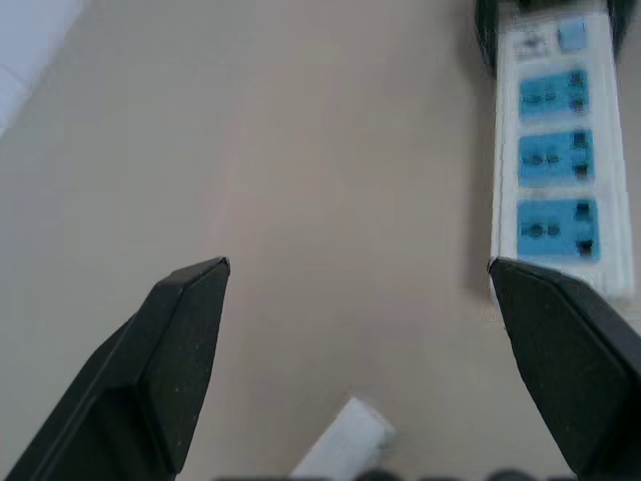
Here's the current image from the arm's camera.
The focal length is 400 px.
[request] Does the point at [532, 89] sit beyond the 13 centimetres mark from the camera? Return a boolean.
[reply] true
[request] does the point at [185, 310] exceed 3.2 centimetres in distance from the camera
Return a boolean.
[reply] true
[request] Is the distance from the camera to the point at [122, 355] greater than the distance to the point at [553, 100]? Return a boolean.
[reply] false
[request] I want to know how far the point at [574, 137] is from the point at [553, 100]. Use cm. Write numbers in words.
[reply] three centimetres
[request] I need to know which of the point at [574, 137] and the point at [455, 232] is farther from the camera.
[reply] the point at [455, 232]
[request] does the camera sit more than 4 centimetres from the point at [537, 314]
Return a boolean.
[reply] true
